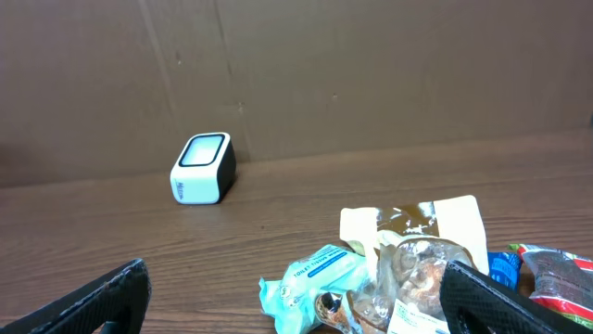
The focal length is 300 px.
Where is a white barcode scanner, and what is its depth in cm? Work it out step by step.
Location: (202, 172)
Edges: (172, 168), (235, 168)
Apparent size = 235 - 172 = 63 px
True size ~ 11.3 cm
Distance from the camera = focal length * true size / apparent size = 300 * 11.3 / 63 = 53.8 cm
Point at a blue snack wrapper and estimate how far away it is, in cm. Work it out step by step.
Location: (505, 263)
Edges: (490, 271), (519, 271)
Apparent size = 519 - 490 = 29 px
True size ~ 2.6 cm
Distance from the camera = focal length * true size / apparent size = 300 * 2.6 / 29 = 26.9 cm
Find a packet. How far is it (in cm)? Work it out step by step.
Location: (330, 272)
Edges: (266, 314), (364, 264)
Apparent size = sqrt((364 - 266)**2 + (314 - 264)**2) = 110 px
True size ~ 10.4 cm
Distance from the camera = focal length * true size / apparent size = 300 * 10.4 / 110 = 28.4 cm
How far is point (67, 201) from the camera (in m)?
0.624
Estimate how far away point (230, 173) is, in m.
0.568
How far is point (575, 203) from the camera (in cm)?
37.8
